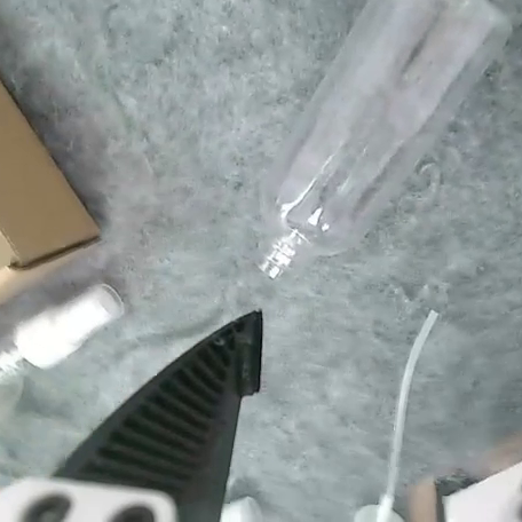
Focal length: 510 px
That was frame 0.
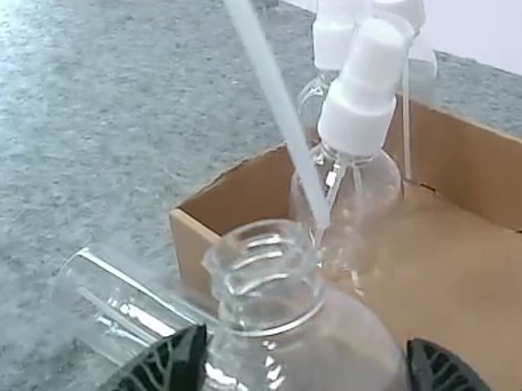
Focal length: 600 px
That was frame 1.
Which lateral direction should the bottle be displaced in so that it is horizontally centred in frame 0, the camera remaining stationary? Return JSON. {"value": "left"}
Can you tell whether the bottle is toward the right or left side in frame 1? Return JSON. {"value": "right"}
